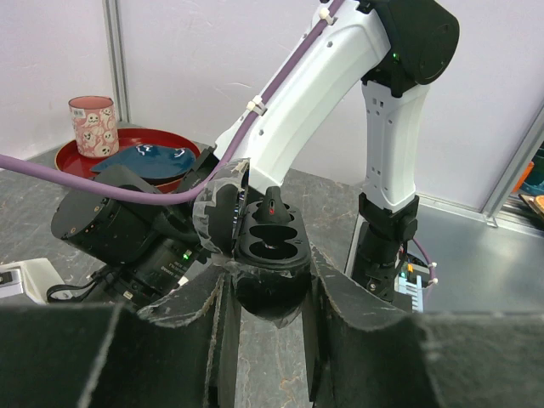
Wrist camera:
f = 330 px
Checking: how far is point (430, 251) from my camera right now in inches? Its depth is about 25.3 inches.
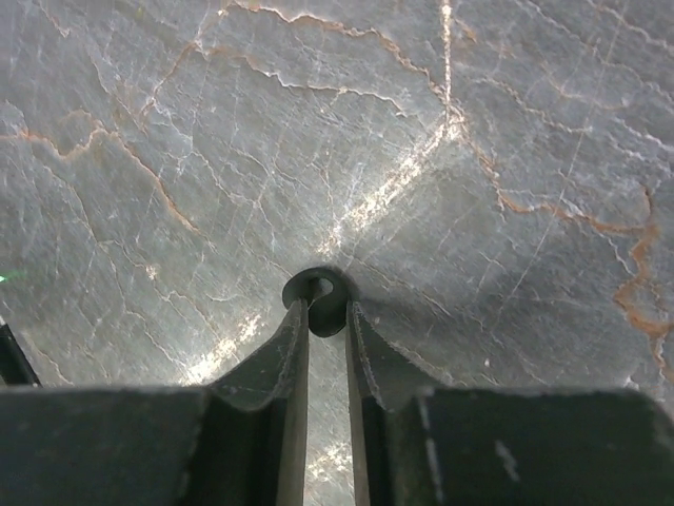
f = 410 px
Checking: how far is the grey marbled table at (474, 127) from my camera right now in inches? Its depth is about 4.9 inches.
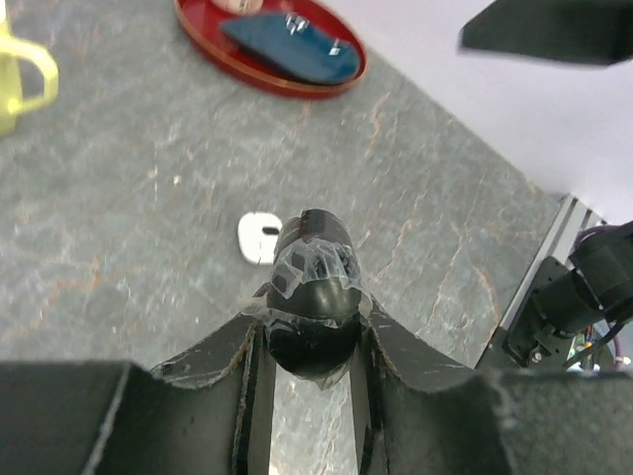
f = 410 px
Checking: how far is the black rounded charging case at (313, 302) from my camera right now in inches? Its depth is about 4.2 inches.
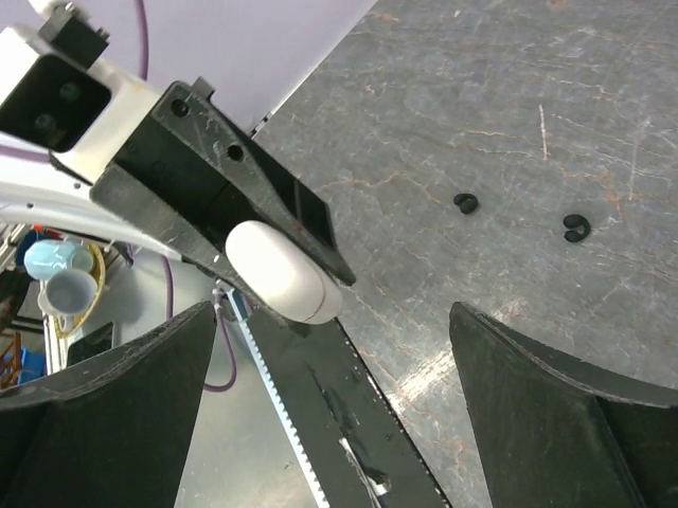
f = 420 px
Checking: how far is the case at (278, 273) from my camera right now in inches? Its depth is about 6.3 inches.
